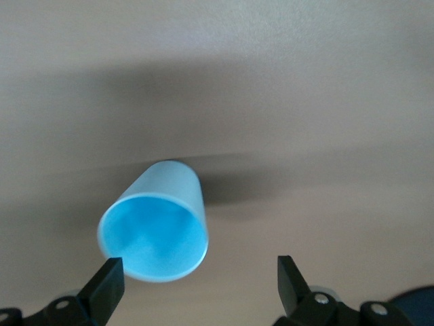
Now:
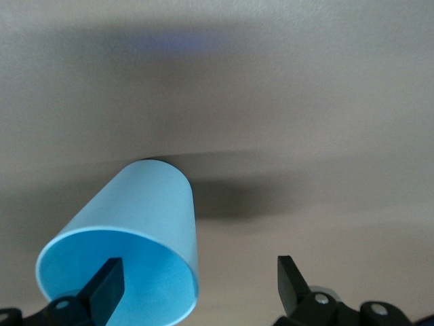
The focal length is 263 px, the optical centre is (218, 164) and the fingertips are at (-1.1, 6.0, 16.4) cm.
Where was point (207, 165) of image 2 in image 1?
[212, 164]
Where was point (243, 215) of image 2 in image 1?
[242, 203]
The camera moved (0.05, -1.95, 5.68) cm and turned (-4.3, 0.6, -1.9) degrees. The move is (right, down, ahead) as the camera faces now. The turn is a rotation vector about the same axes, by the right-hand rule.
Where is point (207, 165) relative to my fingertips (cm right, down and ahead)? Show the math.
Same point in image 1: (212, 164)
Lens distortion: small
Without the rotation = (212, 164) rotated by (4.3, -0.6, 1.9) degrees = (210, 144)
Disparity in y = 144 - 165 = -21 px
Pixels from centre = 144 - 164 = -20 px
Depth = (focal length * move down - pixels from centre * move ahead) / disparity = (263 * (-1.95) - (-20) * 5.68) / (-21) = (-512.85 - (-113.6)) / (-21) = -399.25 / (-21) = 19.0 cm
Right of the camera = (x - centre x) * depth / focal length = (207 - 218) * 19.0 / 263 = -0.8 cm
Down from the camera = (y - centre y) * depth / focal length = (165 - 164) * 19.0 / 263 = 0.1 cm
From the fingertips = (right, down, depth) - fingertips = (-0.8, 0.1, 19.0) - (-1.1, 6.0, 16.4) = (0.3, -5.9, 2.6) cm
Between the fingers? no
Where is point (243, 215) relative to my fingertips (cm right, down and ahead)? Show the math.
Same point in image 1: (242, 203)
Lens distortion: small
Without the rotation = (242, 203) rotated by (4.3, -0.6, 1.9) degrees = (238, 184)
Disparity in y = 184 - 215 = -31 px
Pixels from centre = 184 - 164 = 20 px
Depth = (focal length * move down - pixels from centre * move ahead) / disparity = (263 * (-1.95) - 20 * 5.68) / (-31) = (-512.85 - 113.6) / (-31) = -626.45 / (-31) = 20.2 cm
Right of the camera = (x - centre x) * depth / focal length = (243 - 218) * 20.2 / 263 = 1.9 cm
Down from the camera = (y - centre y) * depth / focal length = (215 - 164) * 20.2 / 263 = 3.9 cm
From the fingertips = (right, down, depth) - fingertips = (1.9, 3.9, 20.2) - (-1.1, 6.0, 16.4) = (3.0, -2.1, 3.8) cm
Between the fingers? no
